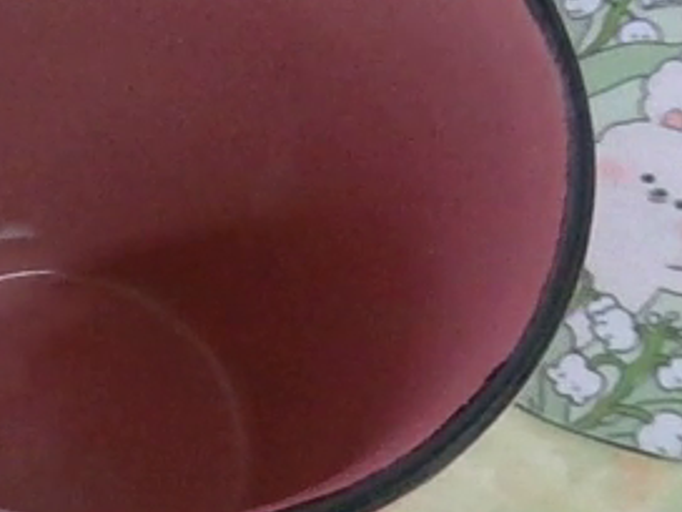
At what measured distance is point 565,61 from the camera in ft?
0.313

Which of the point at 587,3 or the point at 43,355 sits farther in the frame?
the point at 587,3

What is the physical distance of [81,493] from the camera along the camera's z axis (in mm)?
133

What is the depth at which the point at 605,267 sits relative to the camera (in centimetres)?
27.2

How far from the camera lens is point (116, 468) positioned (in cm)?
13.7

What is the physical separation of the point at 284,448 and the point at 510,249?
0.053 m

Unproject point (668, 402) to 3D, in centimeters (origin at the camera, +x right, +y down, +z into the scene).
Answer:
(8.1, 3.7, 25.5)

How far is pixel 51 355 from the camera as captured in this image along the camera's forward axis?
0.145m

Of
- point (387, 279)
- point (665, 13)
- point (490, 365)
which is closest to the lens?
point (490, 365)

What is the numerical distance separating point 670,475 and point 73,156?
0.174m

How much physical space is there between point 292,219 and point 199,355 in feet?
0.099

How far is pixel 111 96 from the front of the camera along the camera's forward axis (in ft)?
0.432

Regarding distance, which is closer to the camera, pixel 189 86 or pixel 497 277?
pixel 497 277

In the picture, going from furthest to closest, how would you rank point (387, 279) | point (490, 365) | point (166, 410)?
point (166, 410)
point (387, 279)
point (490, 365)

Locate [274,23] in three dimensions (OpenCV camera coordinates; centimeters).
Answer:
(-0.8, -2.7, 12.0)

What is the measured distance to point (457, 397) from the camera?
0.080m

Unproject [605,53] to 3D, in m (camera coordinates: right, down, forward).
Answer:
(0.074, -0.057, 0.305)

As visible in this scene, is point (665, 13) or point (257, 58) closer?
point (257, 58)

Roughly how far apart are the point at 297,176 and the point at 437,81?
0.089 feet

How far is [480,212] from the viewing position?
0.329 ft

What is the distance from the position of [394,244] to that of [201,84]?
0.035 m

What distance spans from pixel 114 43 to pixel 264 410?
0.053 m

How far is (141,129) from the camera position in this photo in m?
0.135
